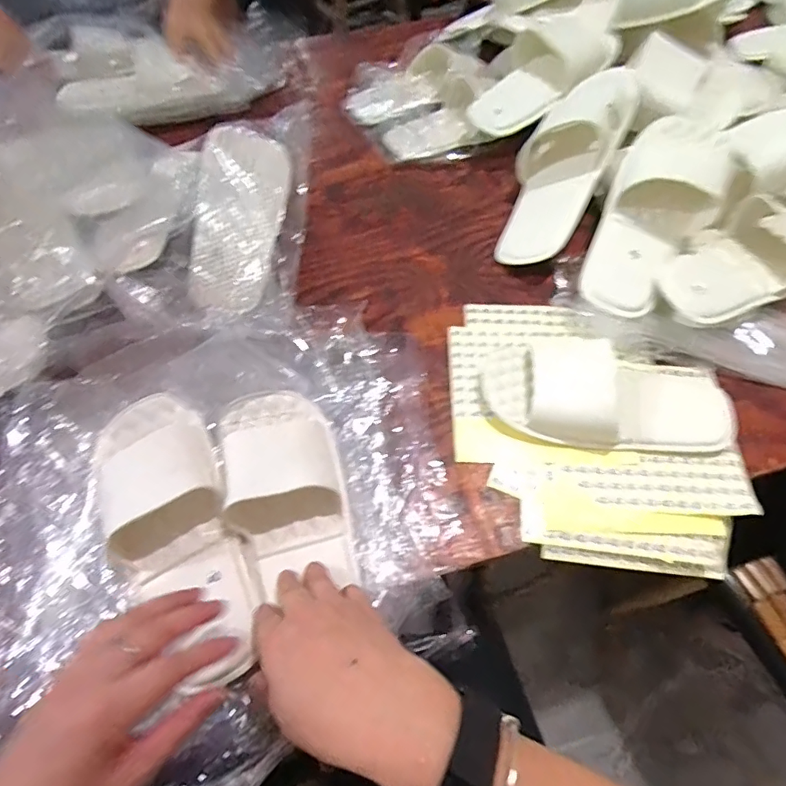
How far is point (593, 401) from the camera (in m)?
0.454
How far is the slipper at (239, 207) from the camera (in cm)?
56.5
